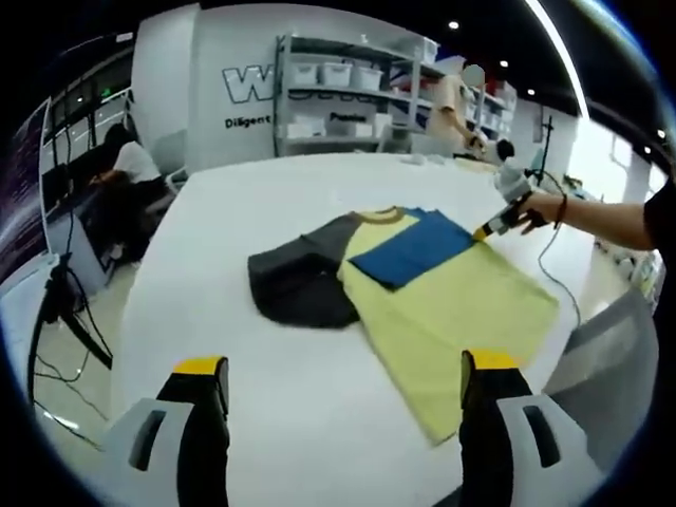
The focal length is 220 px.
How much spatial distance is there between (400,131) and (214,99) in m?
2.031

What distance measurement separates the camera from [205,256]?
1.141ft

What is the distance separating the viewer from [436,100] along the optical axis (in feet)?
4.262

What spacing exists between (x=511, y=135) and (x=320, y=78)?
4390 mm

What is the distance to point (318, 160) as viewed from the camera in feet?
3.177

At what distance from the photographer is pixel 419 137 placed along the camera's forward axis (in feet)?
4.386

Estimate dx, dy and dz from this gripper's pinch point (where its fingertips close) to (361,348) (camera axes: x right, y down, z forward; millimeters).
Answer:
(24, 55, 109)

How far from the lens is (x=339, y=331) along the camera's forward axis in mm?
251

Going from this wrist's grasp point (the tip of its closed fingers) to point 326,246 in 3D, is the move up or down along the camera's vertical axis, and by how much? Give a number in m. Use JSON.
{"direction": "up", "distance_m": 0.062}

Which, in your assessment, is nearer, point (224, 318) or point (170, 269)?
point (224, 318)

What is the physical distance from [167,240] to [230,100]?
7.759ft

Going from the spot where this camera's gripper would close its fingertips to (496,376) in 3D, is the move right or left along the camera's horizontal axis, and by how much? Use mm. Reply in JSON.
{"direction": "right", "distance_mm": 65}

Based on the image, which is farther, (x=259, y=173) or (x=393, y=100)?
(x=393, y=100)

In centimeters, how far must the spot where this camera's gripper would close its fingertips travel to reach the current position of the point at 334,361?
11.3

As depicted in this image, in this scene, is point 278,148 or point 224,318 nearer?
point 224,318

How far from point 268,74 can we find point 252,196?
7.661ft

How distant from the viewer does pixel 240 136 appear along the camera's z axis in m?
2.121

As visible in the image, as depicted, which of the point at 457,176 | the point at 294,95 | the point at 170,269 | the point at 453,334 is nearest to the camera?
the point at 453,334

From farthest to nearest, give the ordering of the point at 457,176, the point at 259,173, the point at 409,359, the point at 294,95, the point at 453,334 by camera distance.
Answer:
1. the point at 294,95
2. the point at 457,176
3. the point at 259,173
4. the point at 453,334
5. the point at 409,359

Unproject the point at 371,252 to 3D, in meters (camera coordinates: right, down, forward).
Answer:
(0.048, -0.001, 0.375)

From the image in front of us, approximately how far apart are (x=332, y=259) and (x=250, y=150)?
250.1 cm

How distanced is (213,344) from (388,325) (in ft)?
0.690

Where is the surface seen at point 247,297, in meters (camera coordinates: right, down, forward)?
(-0.129, 0.060, 0.283)

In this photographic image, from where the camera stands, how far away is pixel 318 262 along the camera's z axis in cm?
33.4

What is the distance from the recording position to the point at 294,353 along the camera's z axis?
0.222 metres

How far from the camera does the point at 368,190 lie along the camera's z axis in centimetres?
64.2

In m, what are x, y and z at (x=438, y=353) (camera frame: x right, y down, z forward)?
(0.111, 0.116, 0.224)
